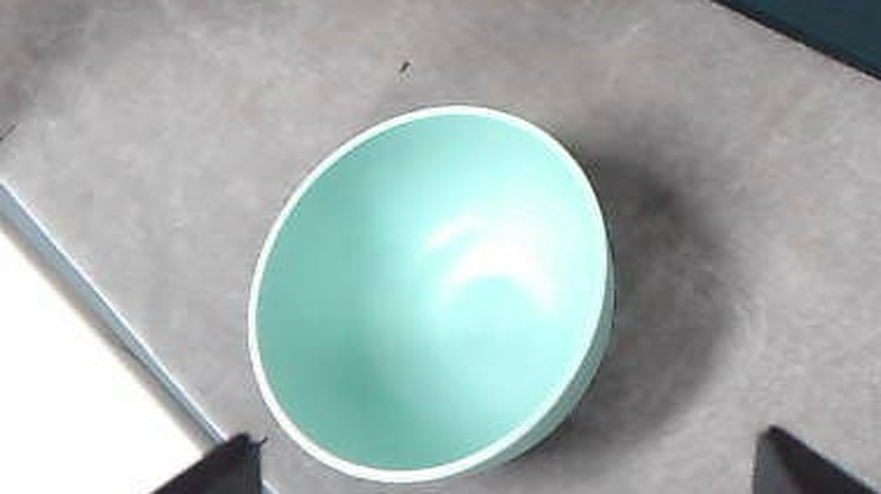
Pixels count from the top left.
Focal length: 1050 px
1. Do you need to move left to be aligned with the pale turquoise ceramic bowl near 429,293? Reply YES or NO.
YES
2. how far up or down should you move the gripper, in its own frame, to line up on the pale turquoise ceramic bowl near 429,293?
down: 3.6 in
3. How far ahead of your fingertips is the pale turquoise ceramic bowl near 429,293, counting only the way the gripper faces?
9.3 in
